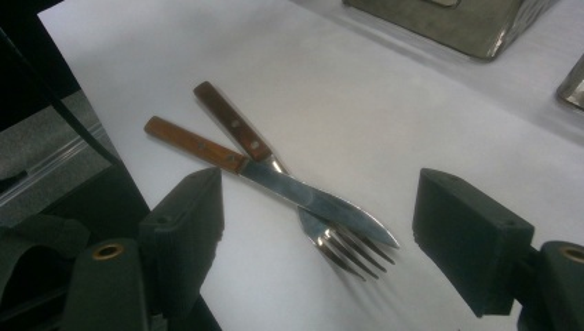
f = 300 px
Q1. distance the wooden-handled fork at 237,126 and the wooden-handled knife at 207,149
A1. 2.7 centimetres

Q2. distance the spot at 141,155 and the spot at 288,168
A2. 12.0 centimetres

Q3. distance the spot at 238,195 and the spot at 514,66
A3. 21.3 centimetres

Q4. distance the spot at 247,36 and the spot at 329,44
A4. 8.4 centimetres

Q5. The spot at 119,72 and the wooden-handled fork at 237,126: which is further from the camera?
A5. the spot at 119,72

